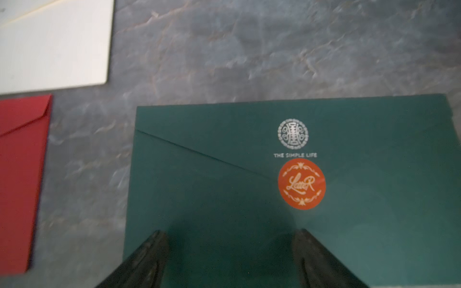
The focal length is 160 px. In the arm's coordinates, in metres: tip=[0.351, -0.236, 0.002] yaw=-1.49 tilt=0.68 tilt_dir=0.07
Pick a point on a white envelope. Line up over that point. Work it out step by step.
White envelope: at (49, 50)
Going straight down, the gripper lands at: (228, 236)
Gap right in the picture ≈ -0.134 m
Gap up in the picture ≈ 0.121 m
Picture right, in the arm's axes = (cos(yaw), sin(yaw)) = (cos(-1.49), sin(-1.49)) = (0.081, -0.997)
Picture up, in the arm's axes = (-sin(yaw), cos(yaw)) = (0.997, 0.081)
Move = gap right × picture right + gap up × picture up = -0.134 × (0.081, -0.997) + 0.121 × (0.997, 0.081) = (0.110, 0.143) m
Target = tip + move = (0.351, -0.236) + (0.110, 0.143) = (0.461, -0.093) m
Distance to move = √(0.110² + 0.143²) = 0.180 m
Lined up before moving (within 0.02 m)? 0.180 ≥ 0.02, so no
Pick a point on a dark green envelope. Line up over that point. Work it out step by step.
Dark green envelope: at (199, 187)
Going straight down, the gripper lands at: (228, 236)
Gap right in the picture ≈ -0.018 m
Gap up in the picture ≈ 0.027 m
Picture right, in the arm's axes = (cos(yaw), sin(yaw)) = (cos(-1.49), sin(-1.49)) = (0.081, -0.997)
Picture up, in the arm's axes = (-sin(yaw), cos(yaw)) = (0.997, 0.081)
Move = gap right × picture right + gap up × picture up = -0.018 × (0.081, -0.997) + 0.027 × (0.997, 0.081) = (0.025, 0.020) m
Target = tip + move = (0.351, -0.236) + (0.025, 0.020) = (0.376, -0.216) m
Distance to move = √(0.025² + 0.020²) = 0.032 m
Lined up before moving (within 0.02 m)? 0.032 ≥ 0.02, so no
